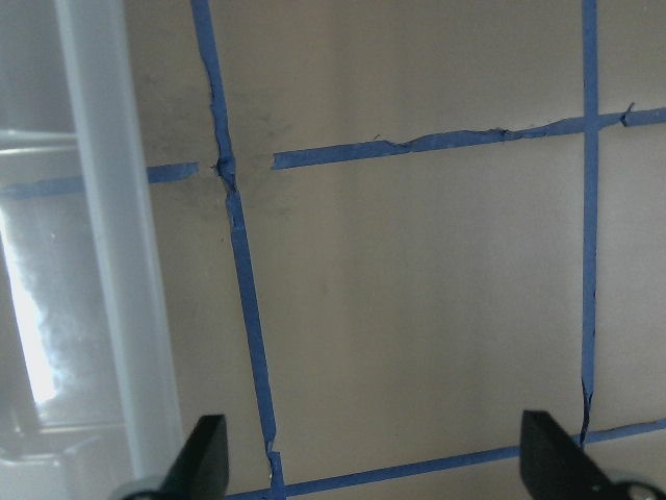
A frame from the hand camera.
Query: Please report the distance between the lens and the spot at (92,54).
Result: ~11.0 in
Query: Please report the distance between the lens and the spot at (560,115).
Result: ~12.5 in
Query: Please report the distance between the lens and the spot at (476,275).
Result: ~13.3 in
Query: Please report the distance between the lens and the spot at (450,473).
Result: ~14.6 in
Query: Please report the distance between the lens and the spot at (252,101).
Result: ~11.6 in
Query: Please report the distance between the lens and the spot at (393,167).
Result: ~12.3 in
